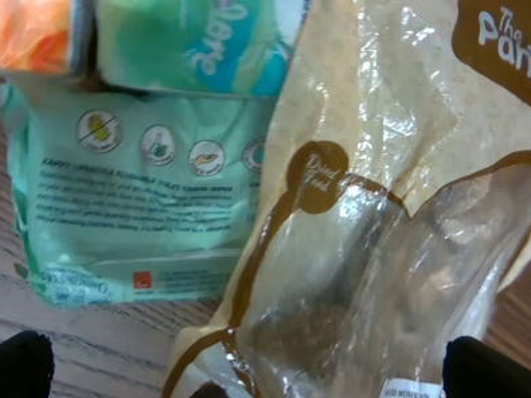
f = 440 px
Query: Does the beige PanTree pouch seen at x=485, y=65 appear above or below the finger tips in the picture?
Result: above
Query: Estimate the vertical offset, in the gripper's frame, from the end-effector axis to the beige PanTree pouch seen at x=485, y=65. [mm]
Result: 52 up
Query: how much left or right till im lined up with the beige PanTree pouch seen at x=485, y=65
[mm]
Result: 73 right
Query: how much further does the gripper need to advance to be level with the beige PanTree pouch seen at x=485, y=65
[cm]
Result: 7.2
